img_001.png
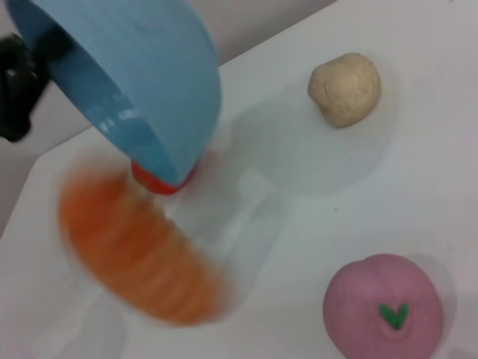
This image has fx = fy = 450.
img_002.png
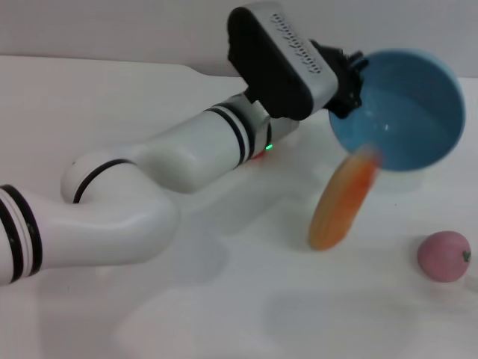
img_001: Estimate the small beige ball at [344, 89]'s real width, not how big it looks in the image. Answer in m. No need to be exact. 0.05 meters.
